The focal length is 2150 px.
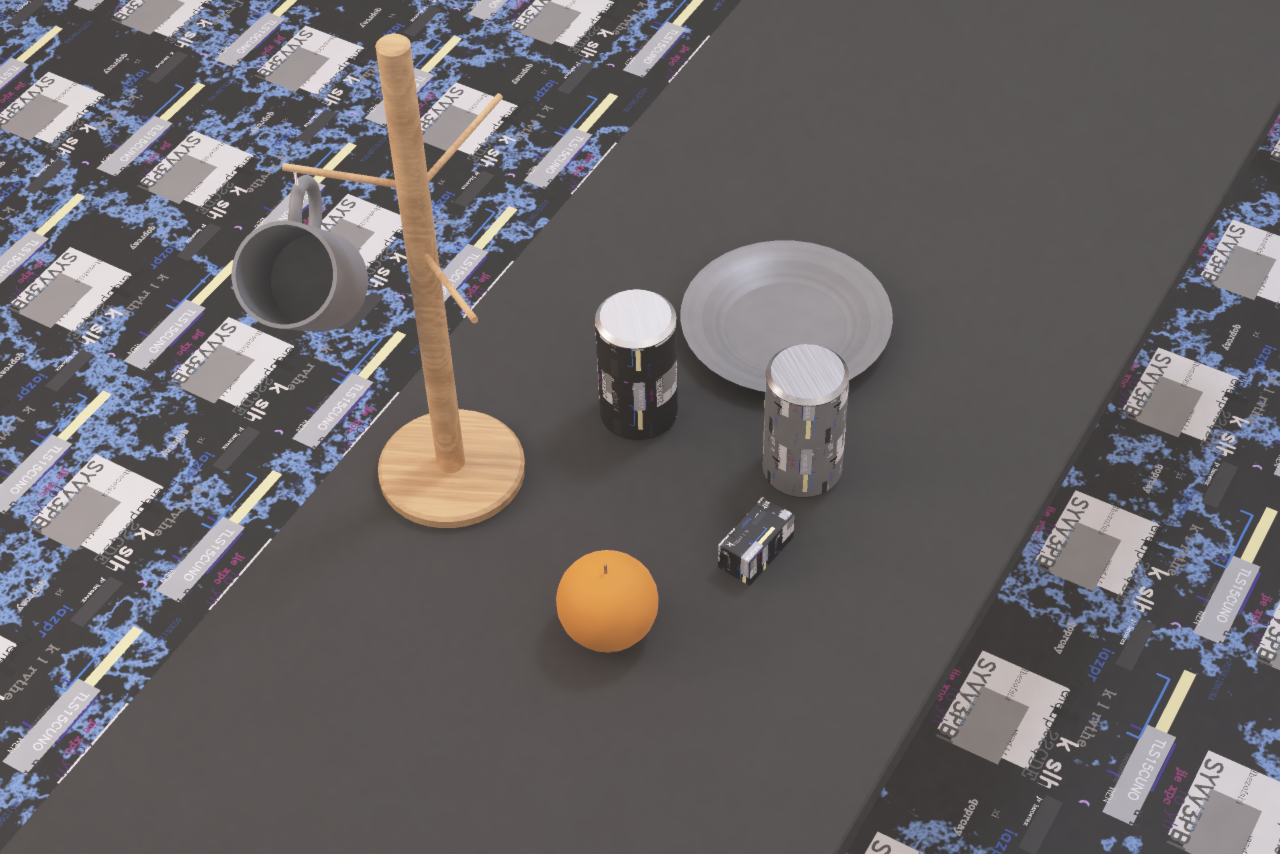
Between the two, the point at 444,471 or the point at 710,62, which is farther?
the point at 710,62

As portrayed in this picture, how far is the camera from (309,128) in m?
3.086

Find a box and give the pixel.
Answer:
[756,541]

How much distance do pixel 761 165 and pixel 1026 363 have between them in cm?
33.9

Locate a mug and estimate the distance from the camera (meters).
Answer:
[299,270], 1.635 meters

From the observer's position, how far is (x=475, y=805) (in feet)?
5.195

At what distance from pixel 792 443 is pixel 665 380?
12.3 cm

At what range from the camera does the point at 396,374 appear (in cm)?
277.0

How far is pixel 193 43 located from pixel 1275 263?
1.597m

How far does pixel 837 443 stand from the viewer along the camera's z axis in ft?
5.668

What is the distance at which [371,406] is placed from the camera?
8.972ft

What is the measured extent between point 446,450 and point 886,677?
401 mm

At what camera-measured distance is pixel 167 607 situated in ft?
8.316

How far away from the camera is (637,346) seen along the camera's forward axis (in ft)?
5.640

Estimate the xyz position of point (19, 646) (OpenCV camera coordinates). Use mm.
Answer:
(-723, 256, 2503)

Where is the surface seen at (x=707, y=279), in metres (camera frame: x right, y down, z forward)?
(0.060, -0.131, 1.911)

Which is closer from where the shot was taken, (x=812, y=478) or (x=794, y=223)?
(x=812, y=478)

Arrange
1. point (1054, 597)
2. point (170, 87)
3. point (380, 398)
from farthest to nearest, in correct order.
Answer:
point (170, 87), point (380, 398), point (1054, 597)

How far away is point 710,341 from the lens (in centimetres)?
186.8
